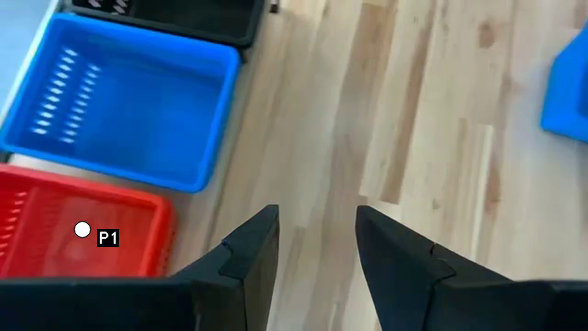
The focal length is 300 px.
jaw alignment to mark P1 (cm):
left by 21.3; down by 9.6
